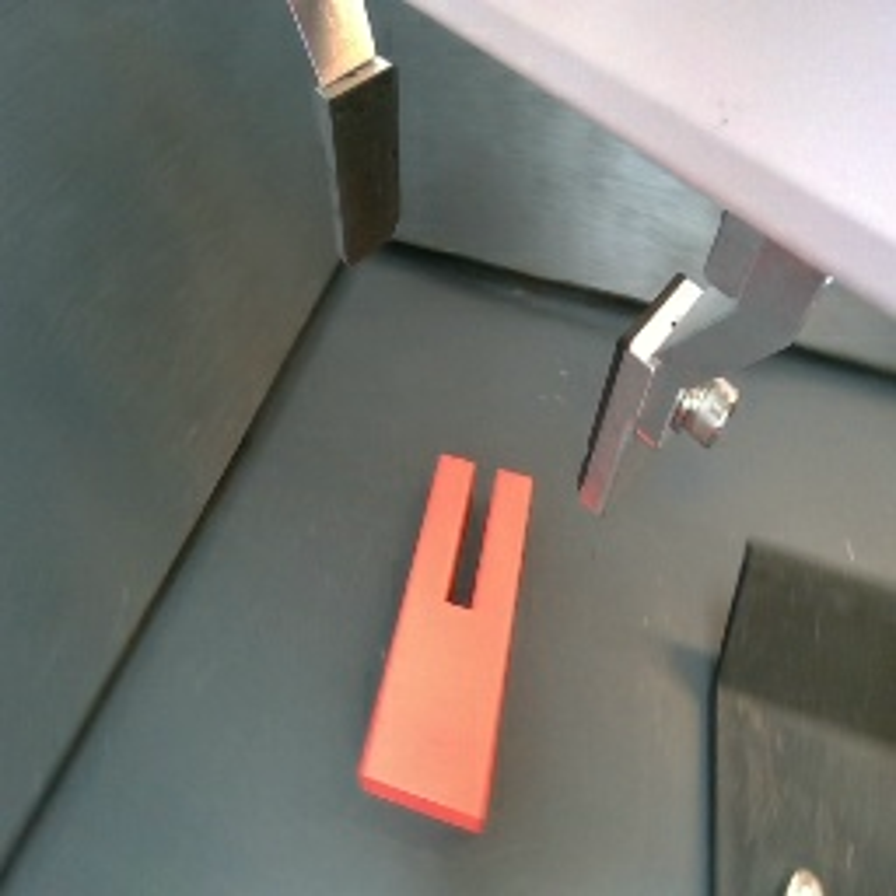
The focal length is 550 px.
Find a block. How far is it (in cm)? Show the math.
Location: (453, 635)
Edges: (396, 626), (508, 654)
Span in the image = sqrt((508 - 396)^2 + (654 - 626)^2) = 115 px
Physical span: about 4.0 cm
Depth = focal length * physical span / span in the image = 550 * 4.0 / 115 = 19.1 cm
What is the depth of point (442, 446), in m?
0.254
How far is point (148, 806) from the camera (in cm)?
18.0
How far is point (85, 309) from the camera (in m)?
0.206
